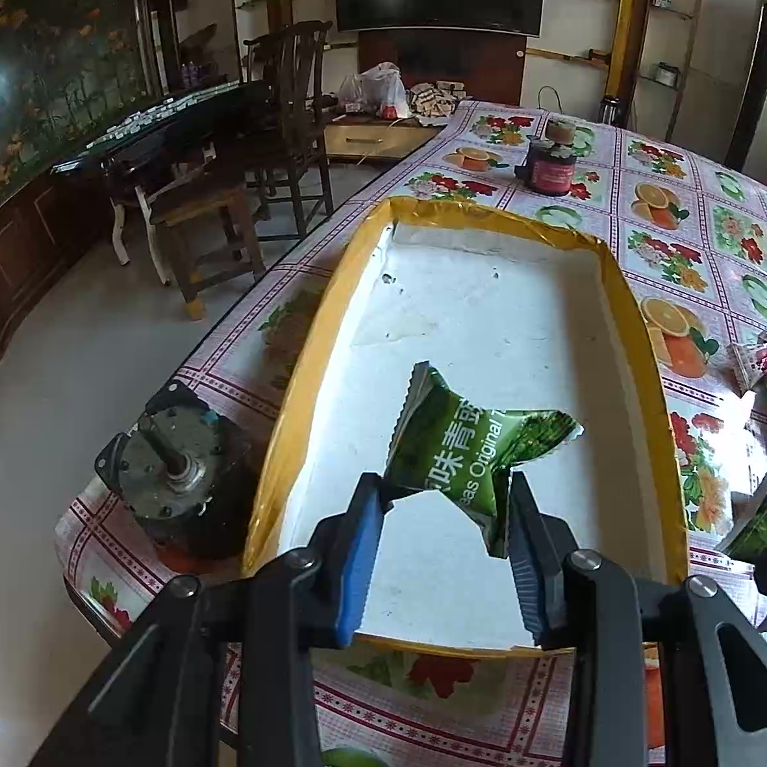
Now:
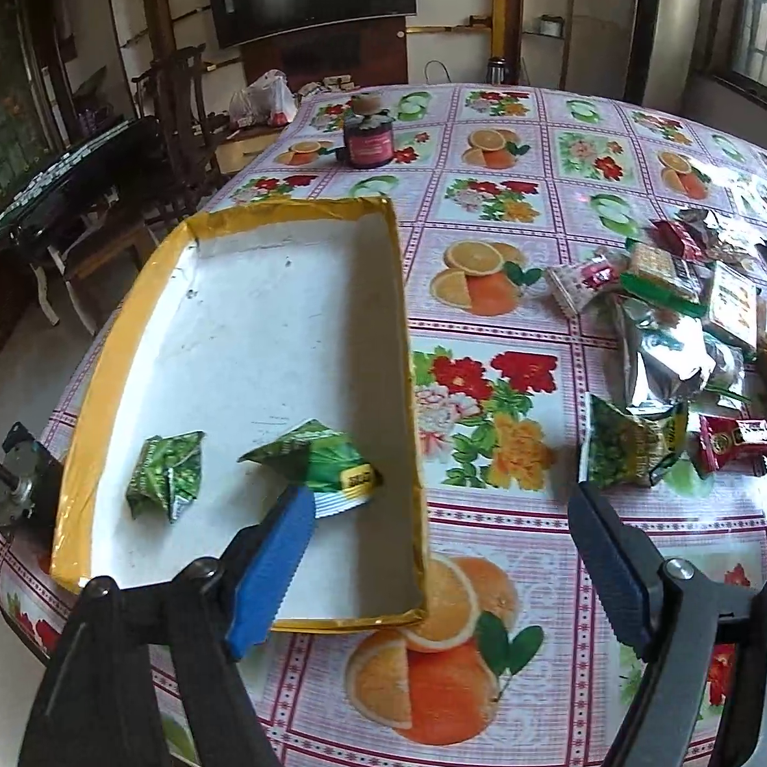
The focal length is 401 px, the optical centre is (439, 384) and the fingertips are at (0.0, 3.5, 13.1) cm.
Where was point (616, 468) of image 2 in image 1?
out of view
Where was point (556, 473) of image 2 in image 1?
[738, 524]
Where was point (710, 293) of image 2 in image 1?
out of view
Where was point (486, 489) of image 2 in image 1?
[695, 531]
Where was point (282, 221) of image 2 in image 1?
[494, 230]
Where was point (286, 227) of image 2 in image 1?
[495, 238]
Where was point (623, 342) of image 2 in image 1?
out of view
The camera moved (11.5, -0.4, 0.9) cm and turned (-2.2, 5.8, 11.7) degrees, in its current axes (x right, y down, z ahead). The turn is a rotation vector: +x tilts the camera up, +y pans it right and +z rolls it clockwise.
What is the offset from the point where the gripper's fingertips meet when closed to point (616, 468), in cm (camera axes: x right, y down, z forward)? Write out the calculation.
Match in image 1: out of view, so can't triangulate
Depth by eye ≈ 17.6 cm
Right of the camera ≈ 8.5 cm
Down from the camera ≈ 4.0 cm
Offset = (right, down, depth) - fingertips = (8.5, 4.0, 17.6) - (0.0, 3.5, 13.1) = (8.5, 0.5, 4.5) cm
Between the fingers? no
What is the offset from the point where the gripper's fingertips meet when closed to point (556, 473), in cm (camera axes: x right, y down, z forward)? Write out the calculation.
Match in image 1: (738, 524)
Lens distortion: too large to triangulate
Depth by eye ≈ 19.4 cm
Right of the camera ≈ 6.0 cm
Down from the camera ≈ 4.5 cm
Offset = (right, down, depth) - fingertips = (6.0, 4.5, 19.4) - (0.0, 3.5, 13.1) = (6.0, 1.0, 6.3) cm
Between the fingers? no
